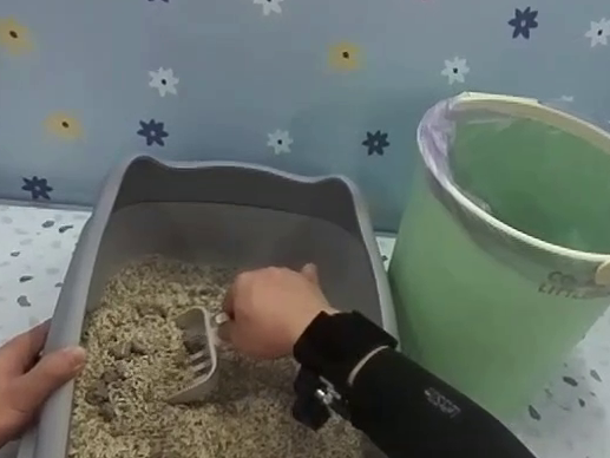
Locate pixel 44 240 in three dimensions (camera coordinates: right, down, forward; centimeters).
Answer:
(-32.3, 1.6, 80.1)

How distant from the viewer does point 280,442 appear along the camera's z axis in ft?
1.982

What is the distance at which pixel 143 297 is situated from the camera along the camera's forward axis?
2.354 feet

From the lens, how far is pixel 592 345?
32.06 inches

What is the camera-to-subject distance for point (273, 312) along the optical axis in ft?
1.720

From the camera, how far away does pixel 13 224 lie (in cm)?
81.2

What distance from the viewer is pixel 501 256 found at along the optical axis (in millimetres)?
525

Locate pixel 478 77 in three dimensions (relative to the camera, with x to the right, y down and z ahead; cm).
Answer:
(22.7, -19.6, 82.1)

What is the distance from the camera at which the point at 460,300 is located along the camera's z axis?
0.576 meters

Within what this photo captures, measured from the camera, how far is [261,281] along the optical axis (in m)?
0.559

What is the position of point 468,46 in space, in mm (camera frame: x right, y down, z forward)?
(207, -227, 796)

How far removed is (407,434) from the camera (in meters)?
0.446
